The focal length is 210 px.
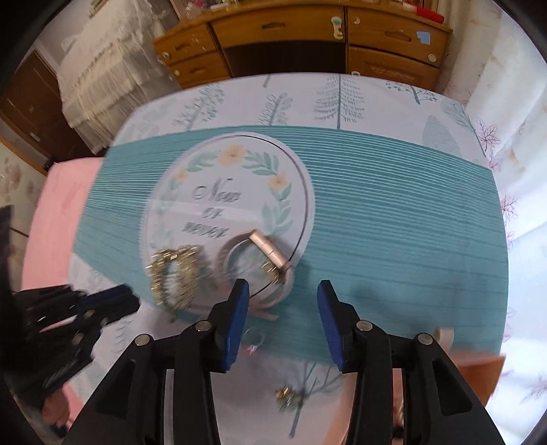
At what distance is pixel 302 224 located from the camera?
17.3cm

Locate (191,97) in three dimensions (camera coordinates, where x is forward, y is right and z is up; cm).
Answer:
(27.3, -15.2, 23.1)

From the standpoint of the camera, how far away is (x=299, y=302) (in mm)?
154

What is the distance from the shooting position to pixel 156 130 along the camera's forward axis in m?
0.264

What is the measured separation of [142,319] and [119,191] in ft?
0.642

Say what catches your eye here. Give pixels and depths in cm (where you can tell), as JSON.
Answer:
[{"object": "watch", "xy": [253, 264], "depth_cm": 17.0}, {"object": "gold bracelet", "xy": [174, 270]}, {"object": "wooden desk", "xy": [308, 38]}]

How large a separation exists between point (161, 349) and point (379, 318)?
0.145 m

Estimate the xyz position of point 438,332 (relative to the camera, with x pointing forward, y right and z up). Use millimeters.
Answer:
(123, 130, -80)

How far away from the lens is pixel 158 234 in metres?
0.199

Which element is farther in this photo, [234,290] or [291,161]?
[291,161]

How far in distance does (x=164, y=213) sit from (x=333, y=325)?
20.5cm

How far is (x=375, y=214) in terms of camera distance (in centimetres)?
16.4

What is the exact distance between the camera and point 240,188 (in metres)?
0.194

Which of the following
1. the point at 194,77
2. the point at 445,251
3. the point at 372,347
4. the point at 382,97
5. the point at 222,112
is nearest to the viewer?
the point at 372,347

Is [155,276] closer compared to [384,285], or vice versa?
[384,285]

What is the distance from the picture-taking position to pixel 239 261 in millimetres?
173

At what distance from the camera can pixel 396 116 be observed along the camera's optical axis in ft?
0.627

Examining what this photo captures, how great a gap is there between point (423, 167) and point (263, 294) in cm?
19.4
